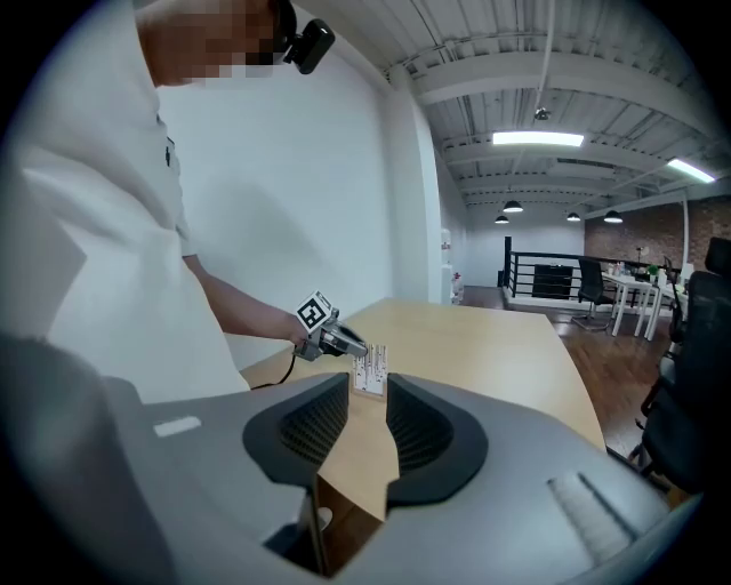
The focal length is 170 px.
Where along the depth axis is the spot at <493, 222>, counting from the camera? Roughly 4.22 metres
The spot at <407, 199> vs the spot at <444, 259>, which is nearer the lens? The spot at <407, 199>
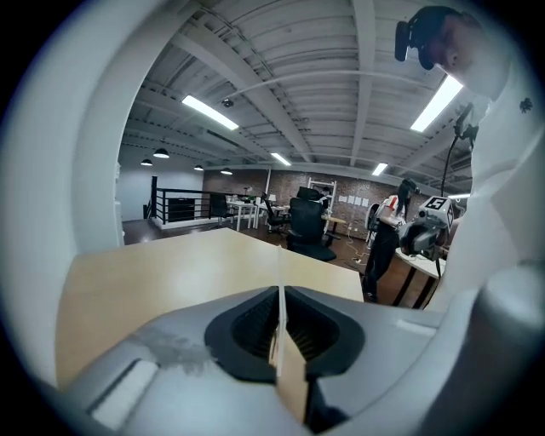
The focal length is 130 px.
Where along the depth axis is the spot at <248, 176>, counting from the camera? Roughly 4.94 metres
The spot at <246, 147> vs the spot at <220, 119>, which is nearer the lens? The spot at <220, 119>
